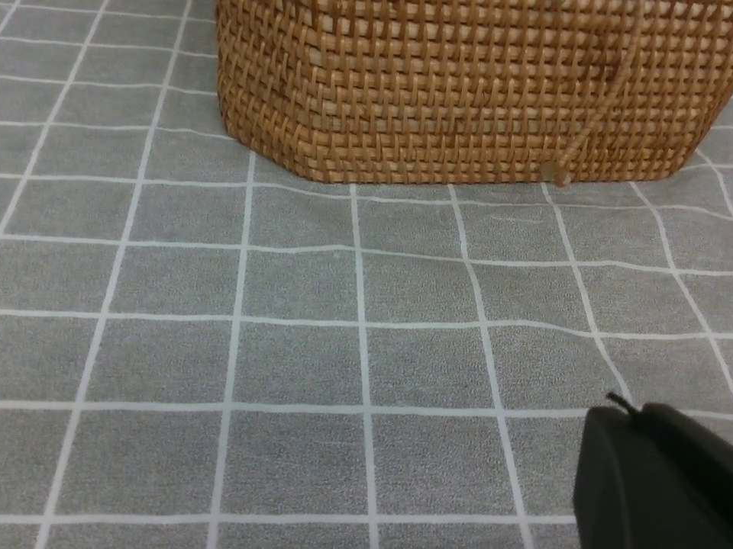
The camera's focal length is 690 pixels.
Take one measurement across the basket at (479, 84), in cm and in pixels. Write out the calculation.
Real size ~ 24.8 cm
Edge pixels: (217, 93), (732, 93)
Apparent size = 732 - 217 = 515 px
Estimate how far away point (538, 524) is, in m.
0.221
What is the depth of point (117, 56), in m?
0.382
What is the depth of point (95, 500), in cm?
20.8
